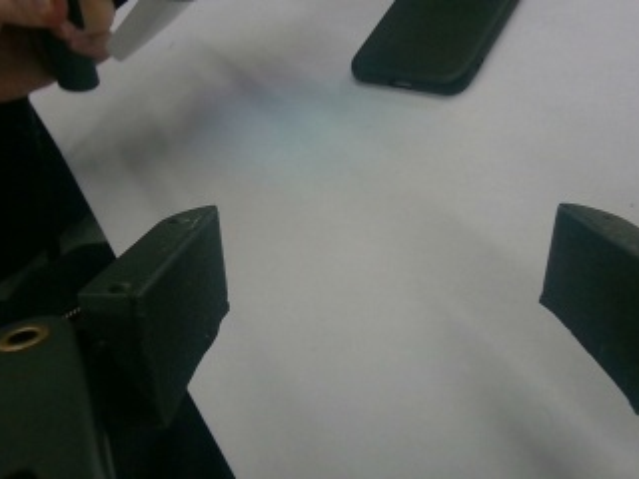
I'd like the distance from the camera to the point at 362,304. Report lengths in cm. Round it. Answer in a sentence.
The point at 362,304 lies at roughly 19 cm from the camera.
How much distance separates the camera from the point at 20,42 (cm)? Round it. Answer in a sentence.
Along the camera's viewing axis, the point at 20,42 is 28 cm out.
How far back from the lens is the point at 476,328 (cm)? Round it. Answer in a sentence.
The point at 476,328 lies at roughly 16 cm from the camera.
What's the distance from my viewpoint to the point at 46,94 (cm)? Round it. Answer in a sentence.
The point at 46,94 appears at a camera distance of 46 cm.
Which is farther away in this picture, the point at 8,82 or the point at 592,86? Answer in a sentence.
Between the point at 8,82 and the point at 592,86, the one lying at greater depth is the point at 8,82.
